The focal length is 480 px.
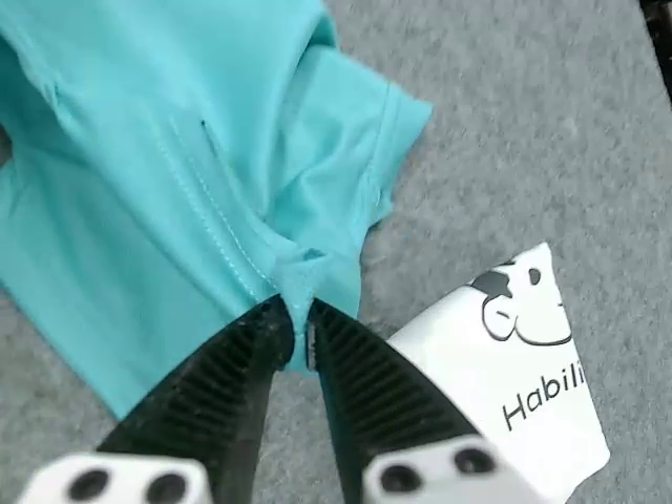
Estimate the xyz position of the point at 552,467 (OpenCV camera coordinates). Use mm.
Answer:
(137, 137, 294)

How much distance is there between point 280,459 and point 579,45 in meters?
0.325

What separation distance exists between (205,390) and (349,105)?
169 millimetres

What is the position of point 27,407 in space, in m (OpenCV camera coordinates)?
(-0.126, 0.068, 0.199)

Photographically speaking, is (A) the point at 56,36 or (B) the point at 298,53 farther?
(B) the point at 298,53

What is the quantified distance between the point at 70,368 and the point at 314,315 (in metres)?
0.137

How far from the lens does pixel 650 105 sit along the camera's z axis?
36.1cm

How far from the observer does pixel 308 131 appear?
224 mm

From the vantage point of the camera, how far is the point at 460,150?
28.7 cm

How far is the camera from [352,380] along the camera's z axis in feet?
0.329

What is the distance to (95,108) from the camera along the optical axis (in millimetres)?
178

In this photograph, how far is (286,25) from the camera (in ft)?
0.690

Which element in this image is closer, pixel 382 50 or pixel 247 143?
pixel 247 143

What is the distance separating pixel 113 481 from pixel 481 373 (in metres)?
0.222

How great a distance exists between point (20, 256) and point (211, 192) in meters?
0.083

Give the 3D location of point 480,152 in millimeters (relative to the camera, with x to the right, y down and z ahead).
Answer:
(92, -57, 293)

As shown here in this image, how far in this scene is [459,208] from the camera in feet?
0.945

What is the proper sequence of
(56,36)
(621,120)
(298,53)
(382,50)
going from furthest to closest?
(621,120)
(382,50)
(298,53)
(56,36)

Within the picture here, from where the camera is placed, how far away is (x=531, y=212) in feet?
1.030

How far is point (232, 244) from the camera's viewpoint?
0.194 metres

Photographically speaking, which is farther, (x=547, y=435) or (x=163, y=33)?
(x=547, y=435)

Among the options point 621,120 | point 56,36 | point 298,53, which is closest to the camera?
point 56,36

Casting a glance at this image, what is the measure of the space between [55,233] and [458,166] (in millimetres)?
215
